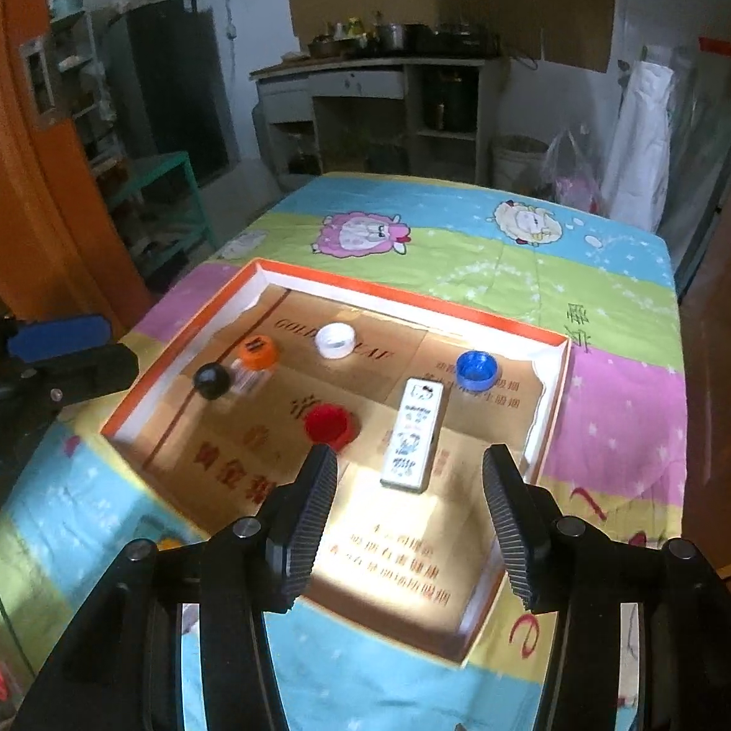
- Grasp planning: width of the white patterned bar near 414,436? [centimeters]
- Something like 2.9 cm.
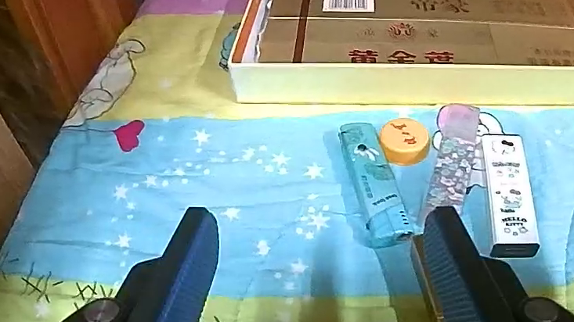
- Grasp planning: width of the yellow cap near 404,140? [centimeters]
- Something like 3.0 cm.
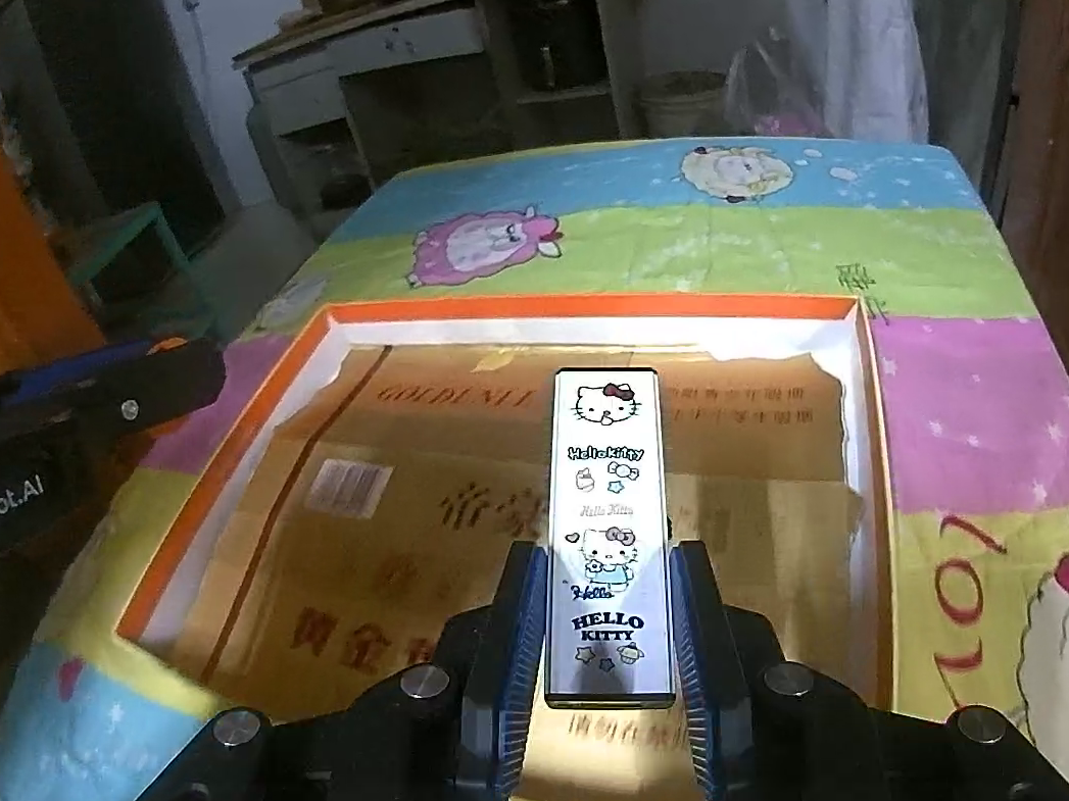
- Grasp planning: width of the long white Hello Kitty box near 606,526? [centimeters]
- Something like 2.5 cm.
